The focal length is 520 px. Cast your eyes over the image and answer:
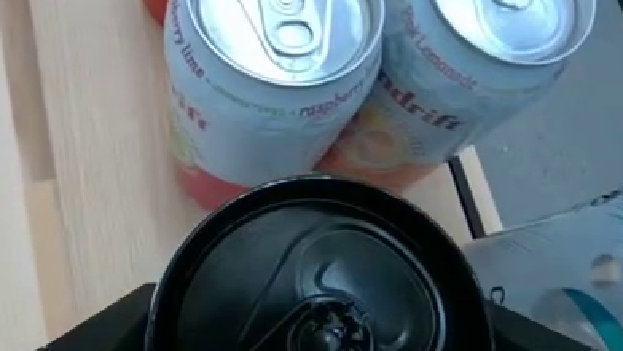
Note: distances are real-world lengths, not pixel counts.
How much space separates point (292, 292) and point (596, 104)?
1.626 meters

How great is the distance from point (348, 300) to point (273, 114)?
6.8 cm

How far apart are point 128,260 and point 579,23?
0.188m

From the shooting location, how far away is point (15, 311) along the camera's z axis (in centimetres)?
24.2

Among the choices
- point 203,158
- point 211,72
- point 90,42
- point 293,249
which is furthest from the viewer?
point 90,42

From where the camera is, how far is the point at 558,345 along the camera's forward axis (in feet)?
0.260

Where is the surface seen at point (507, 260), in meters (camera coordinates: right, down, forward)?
(0.055, 0.024, 0.150)

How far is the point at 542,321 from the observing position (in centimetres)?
13.2

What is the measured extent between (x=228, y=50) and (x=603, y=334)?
0.358ft

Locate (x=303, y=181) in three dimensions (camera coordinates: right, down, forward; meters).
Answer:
(-0.002, 0.001, 0.089)

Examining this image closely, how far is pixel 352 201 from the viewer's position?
91 millimetres

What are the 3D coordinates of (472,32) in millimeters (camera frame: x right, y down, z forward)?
(44, -40, 154)

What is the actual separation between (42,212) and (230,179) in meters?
0.144

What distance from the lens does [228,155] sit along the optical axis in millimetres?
162

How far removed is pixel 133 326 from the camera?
0.079 meters

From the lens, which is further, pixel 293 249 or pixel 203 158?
pixel 203 158

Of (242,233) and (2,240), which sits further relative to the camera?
(2,240)

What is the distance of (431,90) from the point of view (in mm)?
160

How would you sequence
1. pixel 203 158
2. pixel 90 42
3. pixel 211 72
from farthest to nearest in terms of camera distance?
pixel 90 42
pixel 203 158
pixel 211 72

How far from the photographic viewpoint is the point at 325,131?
6.08 inches

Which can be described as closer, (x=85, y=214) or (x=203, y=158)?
(x=203, y=158)

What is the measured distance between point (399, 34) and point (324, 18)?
2.5cm

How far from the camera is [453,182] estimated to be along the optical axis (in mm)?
275
